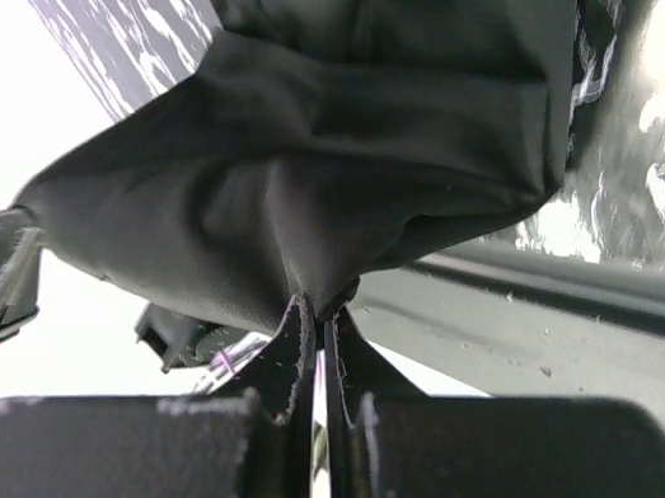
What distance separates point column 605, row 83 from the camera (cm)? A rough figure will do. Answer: 17 centimetres.
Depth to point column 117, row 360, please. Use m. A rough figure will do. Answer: 0.78 metres.
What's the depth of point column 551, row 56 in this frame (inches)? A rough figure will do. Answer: 7 inches.
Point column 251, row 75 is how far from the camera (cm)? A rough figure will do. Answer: 28 centimetres.
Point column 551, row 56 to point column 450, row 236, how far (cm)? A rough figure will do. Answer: 8 centimetres.
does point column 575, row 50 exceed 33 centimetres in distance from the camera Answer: Nope.
